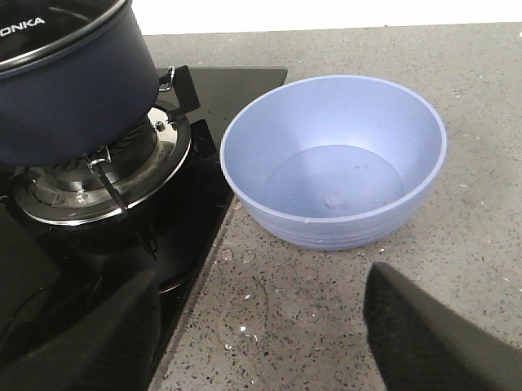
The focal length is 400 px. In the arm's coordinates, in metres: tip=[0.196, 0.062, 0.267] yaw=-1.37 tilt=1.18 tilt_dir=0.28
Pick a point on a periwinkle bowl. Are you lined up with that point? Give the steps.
Periwinkle bowl: pixel (334, 155)
Going straight down, the gripper lands: below the picture
Error right in the picture ≈ 0.041 m
Error up in the picture ≈ 0.197 m
Picture right, in the arm's axes = (cos(yaw), sin(yaw)) = (cos(-1.37), sin(-1.37)) = (0.199, -0.980)
Picture up, in the arm's axes = (-sin(yaw), cos(yaw)) = (0.980, 0.199)
Move = error right × picture right + error up × picture up = 0.041 × (0.199, -0.980) + 0.197 × (0.980, 0.199) = (0.201, -0.001) m
Goal = tip + move = (0.196, 0.062) + (0.201, -0.001) = (0.397, 0.061) m
Distance to move = √(0.201² + (-0.001)²) = 0.201 m
Lined up (within 0.02 m)? 0.201 ≥ 0.02, so no
